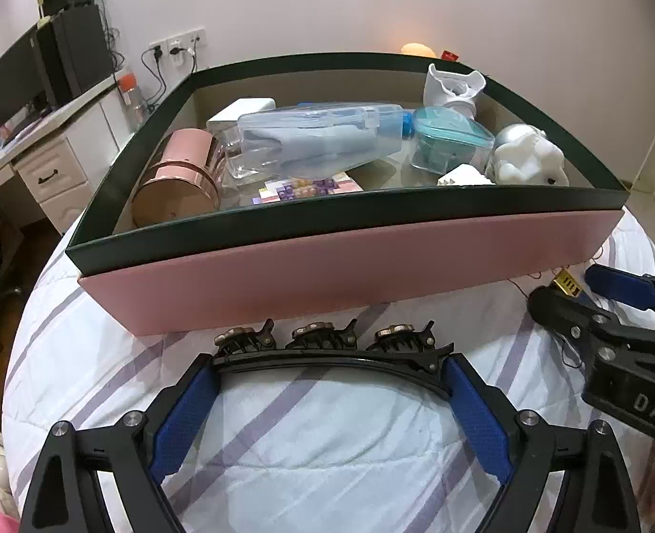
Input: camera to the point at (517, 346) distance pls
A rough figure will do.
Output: It's about 11 cm away.
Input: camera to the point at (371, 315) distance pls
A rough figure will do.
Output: It's about 12 cm away.
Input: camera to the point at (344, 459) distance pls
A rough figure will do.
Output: It's about 9 cm away.
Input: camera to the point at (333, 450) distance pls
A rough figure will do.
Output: It's about 9 cm away.
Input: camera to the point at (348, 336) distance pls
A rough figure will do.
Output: It's about 11 cm away.
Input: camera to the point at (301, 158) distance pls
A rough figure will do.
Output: It's about 14 cm away.
